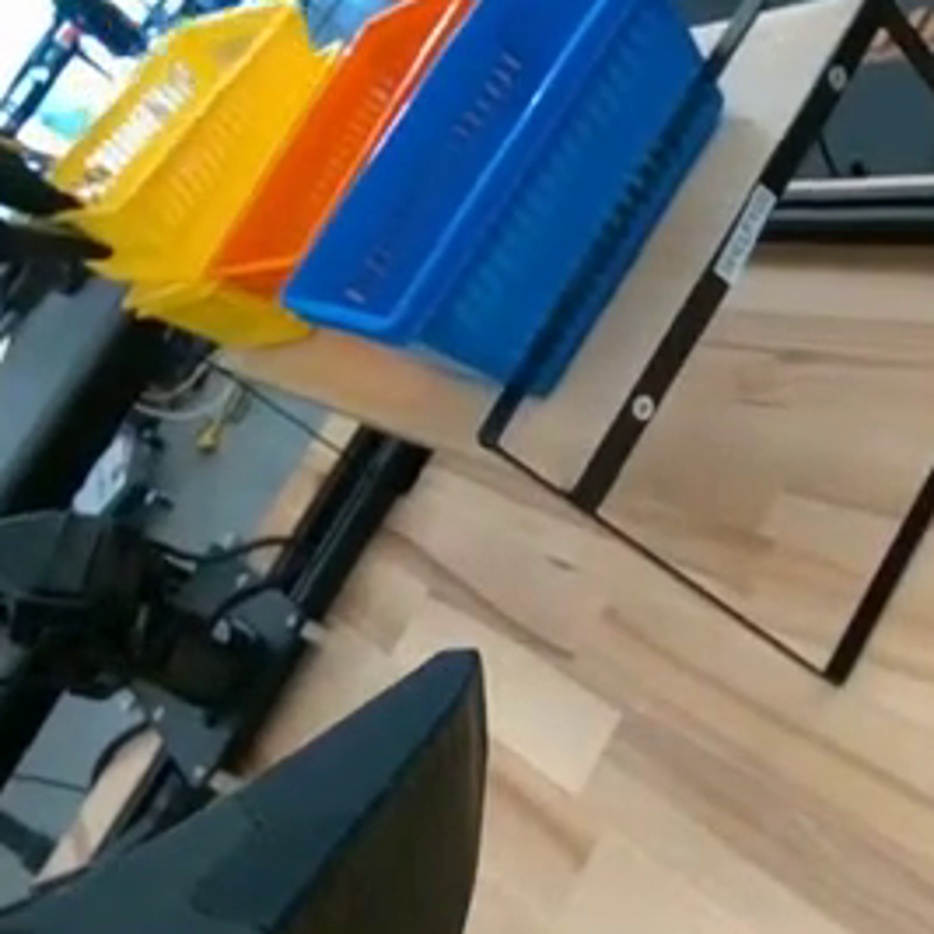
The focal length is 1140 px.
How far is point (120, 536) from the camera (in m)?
0.687
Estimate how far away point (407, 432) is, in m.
0.448
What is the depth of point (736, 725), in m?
0.456
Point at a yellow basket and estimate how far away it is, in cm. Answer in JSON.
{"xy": [173, 155], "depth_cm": 53.9}
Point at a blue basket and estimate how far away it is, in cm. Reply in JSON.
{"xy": [508, 173], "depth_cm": 34.7}
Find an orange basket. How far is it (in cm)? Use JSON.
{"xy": [400, 40], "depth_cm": 53.2}
